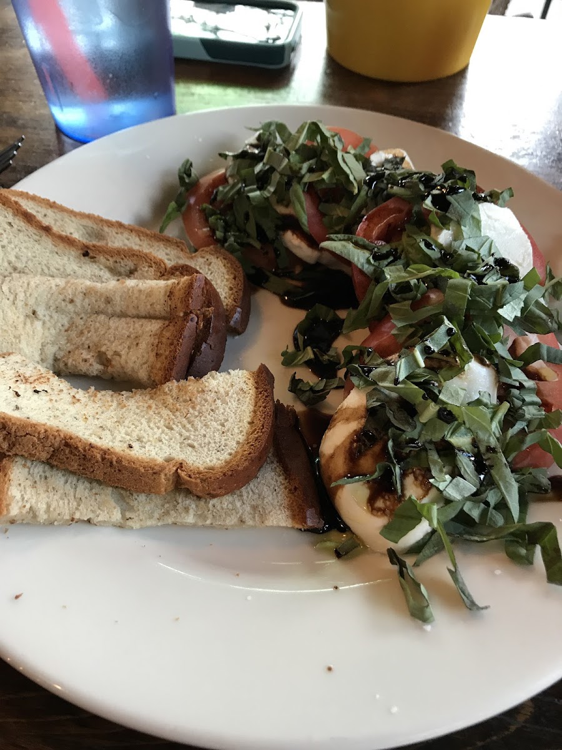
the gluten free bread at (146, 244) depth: 33 cm
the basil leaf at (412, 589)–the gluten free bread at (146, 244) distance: 19 cm
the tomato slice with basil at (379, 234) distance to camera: 30 cm
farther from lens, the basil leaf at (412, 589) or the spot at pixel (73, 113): the spot at pixel (73, 113)
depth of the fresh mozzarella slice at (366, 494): 24 cm
